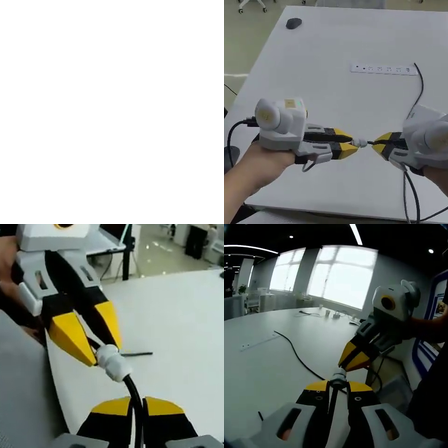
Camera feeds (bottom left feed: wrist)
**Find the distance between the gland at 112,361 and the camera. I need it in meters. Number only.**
0.114

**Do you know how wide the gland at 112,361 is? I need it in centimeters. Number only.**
1.7

